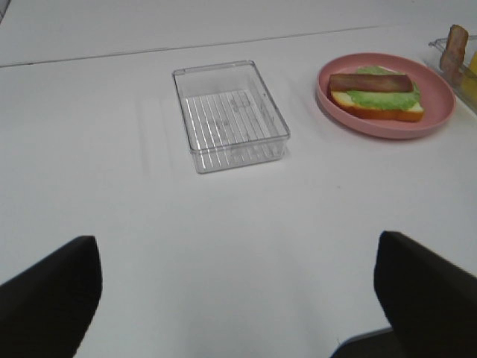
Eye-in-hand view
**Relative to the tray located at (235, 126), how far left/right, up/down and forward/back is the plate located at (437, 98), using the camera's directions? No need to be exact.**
Right 13 in, then up 2 in, then forward 1 in.

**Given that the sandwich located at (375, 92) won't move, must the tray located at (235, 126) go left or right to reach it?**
Right.

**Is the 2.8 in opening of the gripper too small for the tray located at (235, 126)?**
Yes.

